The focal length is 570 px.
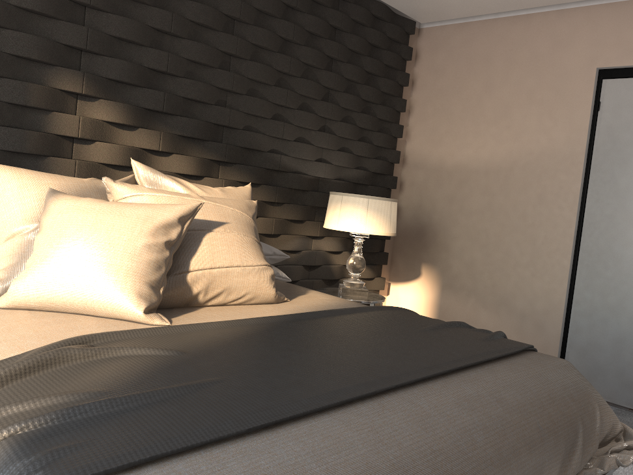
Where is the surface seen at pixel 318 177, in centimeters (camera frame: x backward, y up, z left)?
(-389, 41, -2)

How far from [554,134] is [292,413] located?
3.15 metres

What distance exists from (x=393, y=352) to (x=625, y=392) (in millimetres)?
2447

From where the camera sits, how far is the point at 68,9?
8.74 ft

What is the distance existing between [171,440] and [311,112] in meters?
2.97

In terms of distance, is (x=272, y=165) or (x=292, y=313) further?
(x=272, y=165)

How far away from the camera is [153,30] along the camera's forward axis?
2.94 m

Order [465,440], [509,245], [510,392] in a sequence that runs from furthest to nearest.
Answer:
[509,245] → [510,392] → [465,440]

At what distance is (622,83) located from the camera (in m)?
3.42

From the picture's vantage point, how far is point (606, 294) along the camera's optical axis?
3447 mm

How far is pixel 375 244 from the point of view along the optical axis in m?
4.33

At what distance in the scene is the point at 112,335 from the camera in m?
1.52

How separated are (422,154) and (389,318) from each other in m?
2.57

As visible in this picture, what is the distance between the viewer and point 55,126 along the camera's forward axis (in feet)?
8.80

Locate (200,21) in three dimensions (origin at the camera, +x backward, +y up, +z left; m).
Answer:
(-3.09, 1.14, 0.60)

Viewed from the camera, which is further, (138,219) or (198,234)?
(198,234)

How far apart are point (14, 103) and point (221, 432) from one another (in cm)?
204

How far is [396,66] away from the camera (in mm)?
4236

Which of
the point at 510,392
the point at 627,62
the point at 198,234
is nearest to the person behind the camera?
the point at 510,392

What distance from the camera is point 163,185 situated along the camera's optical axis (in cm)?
248

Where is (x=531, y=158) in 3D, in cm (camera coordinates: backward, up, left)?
(-379, 54, -147)

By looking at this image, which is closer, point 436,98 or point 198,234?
point 198,234

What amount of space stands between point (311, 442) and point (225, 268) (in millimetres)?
1053
